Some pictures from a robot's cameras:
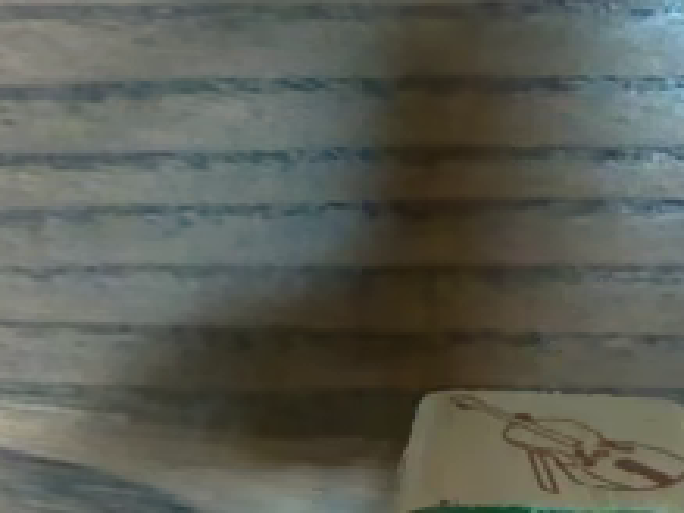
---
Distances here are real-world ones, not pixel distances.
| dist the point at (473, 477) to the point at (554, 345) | 3 cm. |
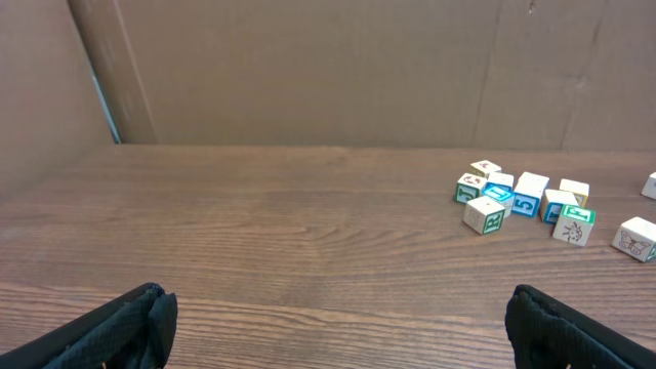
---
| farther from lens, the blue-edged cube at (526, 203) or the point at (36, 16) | The point at (36, 16). |
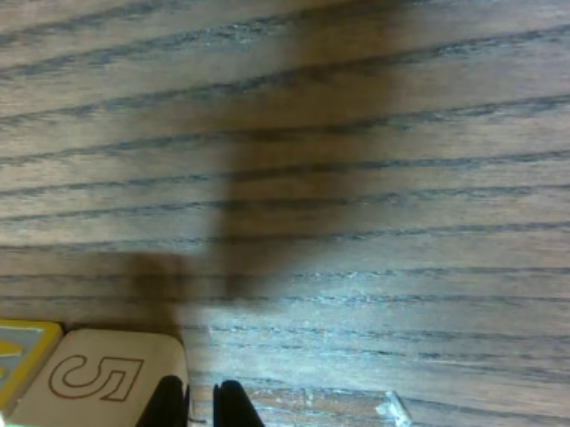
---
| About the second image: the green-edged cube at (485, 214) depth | 37 cm. |
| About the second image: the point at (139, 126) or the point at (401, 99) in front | The point at (401, 99). |
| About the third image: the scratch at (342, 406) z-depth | 12 cm. |
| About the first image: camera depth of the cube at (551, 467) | 9 cm. |
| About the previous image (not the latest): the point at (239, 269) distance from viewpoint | 36 cm. |
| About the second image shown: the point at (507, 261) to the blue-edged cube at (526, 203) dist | 10 cm. |
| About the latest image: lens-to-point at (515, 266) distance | 10 cm. |
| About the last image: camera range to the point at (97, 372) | 10 cm. |
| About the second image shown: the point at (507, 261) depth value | 34 cm. |
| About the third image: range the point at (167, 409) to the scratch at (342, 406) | 6 cm. |
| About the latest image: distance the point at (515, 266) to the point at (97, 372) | 9 cm. |
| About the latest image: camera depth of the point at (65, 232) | 10 cm. |
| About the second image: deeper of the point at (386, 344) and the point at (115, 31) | The point at (115, 31). |
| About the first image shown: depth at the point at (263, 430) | 12 cm. |
